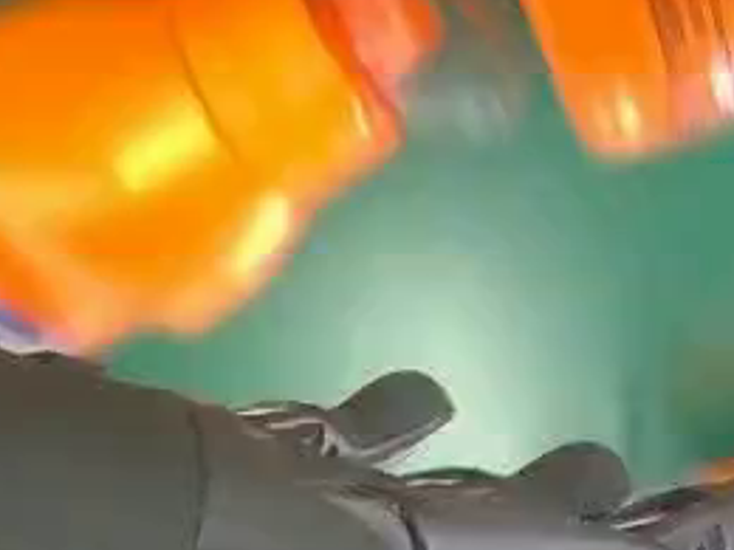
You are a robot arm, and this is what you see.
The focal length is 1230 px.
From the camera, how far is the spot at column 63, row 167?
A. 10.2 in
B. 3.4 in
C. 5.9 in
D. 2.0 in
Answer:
A
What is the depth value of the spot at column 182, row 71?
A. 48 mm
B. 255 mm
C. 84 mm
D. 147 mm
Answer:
B
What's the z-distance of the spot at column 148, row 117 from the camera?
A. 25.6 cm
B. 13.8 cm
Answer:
A
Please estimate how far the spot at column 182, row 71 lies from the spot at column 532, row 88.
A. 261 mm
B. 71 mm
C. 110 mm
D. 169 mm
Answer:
C
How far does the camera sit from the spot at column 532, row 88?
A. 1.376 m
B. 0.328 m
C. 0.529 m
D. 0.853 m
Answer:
B
